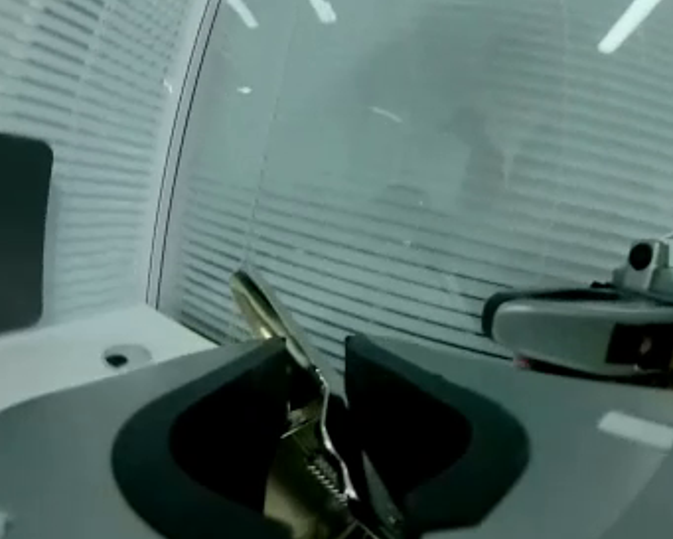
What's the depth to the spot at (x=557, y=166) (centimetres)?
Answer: 30.6cm.
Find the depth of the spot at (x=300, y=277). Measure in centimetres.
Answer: 44.6cm or so.
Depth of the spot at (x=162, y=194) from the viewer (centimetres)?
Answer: Depth: 46.3cm.
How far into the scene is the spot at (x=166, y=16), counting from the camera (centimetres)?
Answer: I'd say 32.4cm.
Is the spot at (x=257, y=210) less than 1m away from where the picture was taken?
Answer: Yes
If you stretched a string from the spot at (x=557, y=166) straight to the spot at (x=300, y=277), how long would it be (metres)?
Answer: Around 0.379m.
